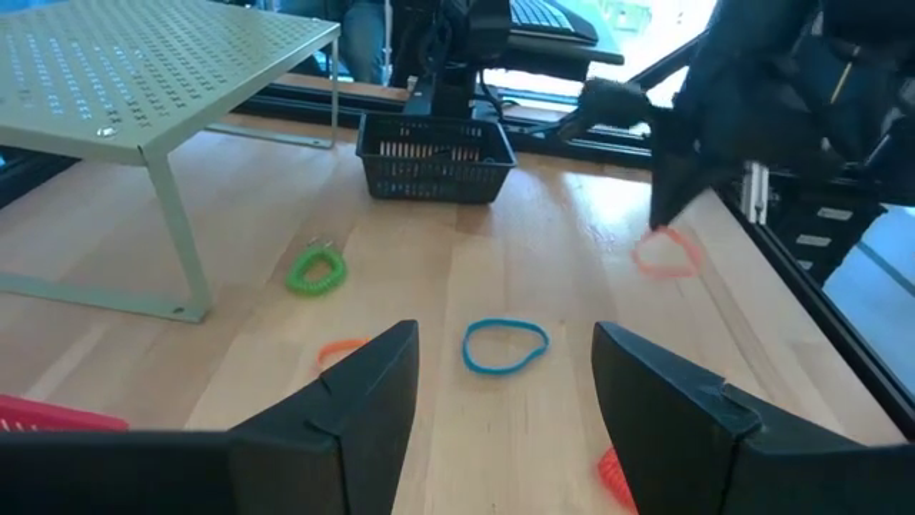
- In which direction and by how much should the end effector translate sideways to align with the black basket at (411, 165)? Use centimeters.
- Left 6.0 centimetres
- Compute the depth of the black basket at (411, 165) in camera coordinates. Use centimeters.
- 44.4 centimetres
